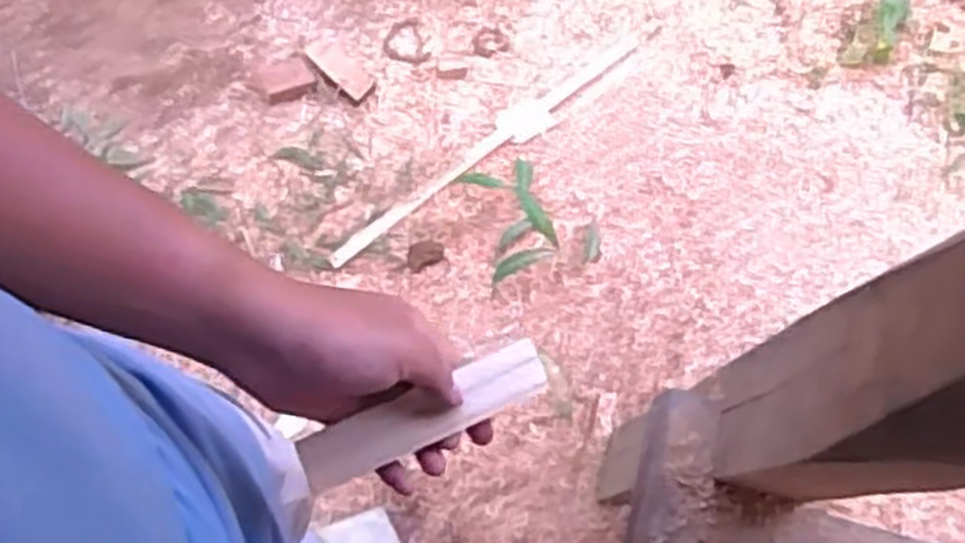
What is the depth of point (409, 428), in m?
0.56
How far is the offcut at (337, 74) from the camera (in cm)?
188.6
